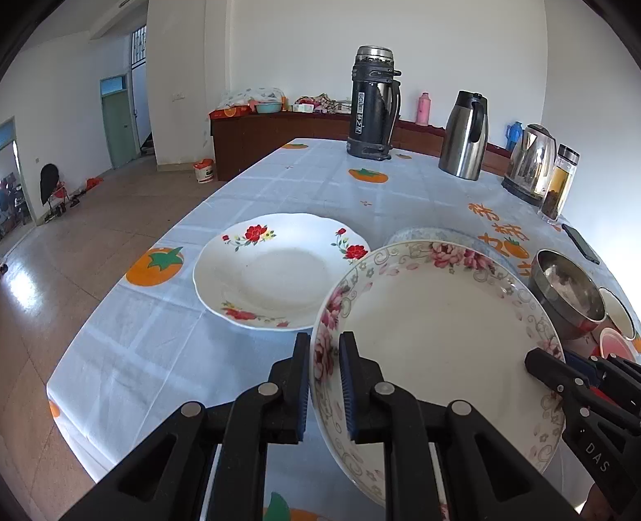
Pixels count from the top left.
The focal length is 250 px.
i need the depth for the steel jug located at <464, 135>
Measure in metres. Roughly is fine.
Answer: approx. 0.54 metres
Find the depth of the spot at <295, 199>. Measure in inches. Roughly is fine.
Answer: approx. 16 inches
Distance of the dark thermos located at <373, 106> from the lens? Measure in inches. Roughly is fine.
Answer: approx. 22 inches
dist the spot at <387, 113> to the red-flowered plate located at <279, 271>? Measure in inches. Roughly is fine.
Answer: approx. 22 inches
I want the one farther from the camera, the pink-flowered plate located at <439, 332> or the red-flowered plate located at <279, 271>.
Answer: the red-flowered plate
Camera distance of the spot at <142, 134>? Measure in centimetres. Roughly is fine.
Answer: approx. 422 centimetres
